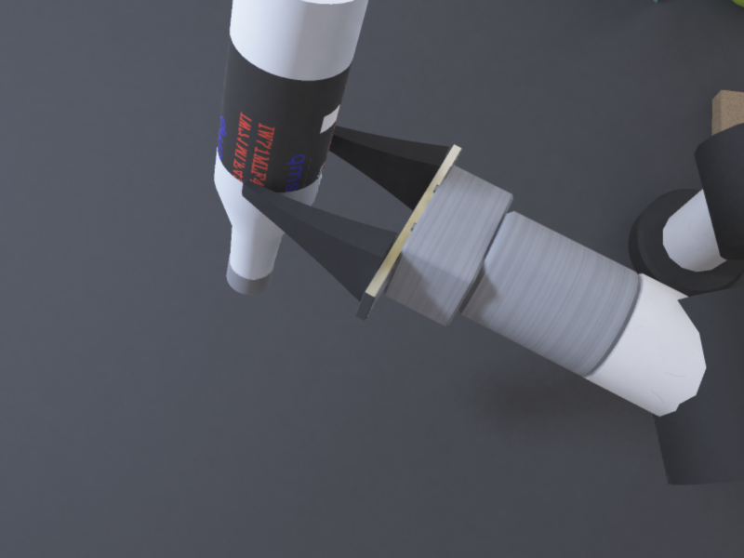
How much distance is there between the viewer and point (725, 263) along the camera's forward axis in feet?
2.32

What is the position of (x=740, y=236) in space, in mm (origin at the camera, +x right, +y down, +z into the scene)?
(281, -32, 562)

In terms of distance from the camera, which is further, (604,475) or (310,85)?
(604,475)

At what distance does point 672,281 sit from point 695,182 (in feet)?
0.43

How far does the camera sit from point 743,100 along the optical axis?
0.77 meters

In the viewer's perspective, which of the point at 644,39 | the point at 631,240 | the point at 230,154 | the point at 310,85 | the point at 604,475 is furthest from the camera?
the point at 644,39

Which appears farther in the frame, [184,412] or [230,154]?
[184,412]

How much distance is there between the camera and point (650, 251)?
711 mm

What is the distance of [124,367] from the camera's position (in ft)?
2.35

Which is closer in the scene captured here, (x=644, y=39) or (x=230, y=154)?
(x=230, y=154)

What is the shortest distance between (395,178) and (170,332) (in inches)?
15.06

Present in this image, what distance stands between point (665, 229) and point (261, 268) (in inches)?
16.84

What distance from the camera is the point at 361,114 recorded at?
788mm

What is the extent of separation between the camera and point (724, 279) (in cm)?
70.4

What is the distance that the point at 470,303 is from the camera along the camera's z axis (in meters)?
0.38

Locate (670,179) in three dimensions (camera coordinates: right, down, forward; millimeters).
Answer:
(311, -104, 768)

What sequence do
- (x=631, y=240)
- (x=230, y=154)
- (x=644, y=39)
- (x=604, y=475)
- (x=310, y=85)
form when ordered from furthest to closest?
(x=644, y=39), (x=631, y=240), (x=604, y=475), (x=230, y=154), (x=310, y=85)

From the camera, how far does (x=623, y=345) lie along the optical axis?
0.37 m

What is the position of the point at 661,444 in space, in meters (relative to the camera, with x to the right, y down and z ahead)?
(0.155, 0.088, 0.393)

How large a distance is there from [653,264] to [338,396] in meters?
0.33

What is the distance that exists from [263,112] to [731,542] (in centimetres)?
59.4

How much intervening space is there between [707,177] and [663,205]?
0.13 metres

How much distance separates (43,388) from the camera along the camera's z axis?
71.3 centimetres
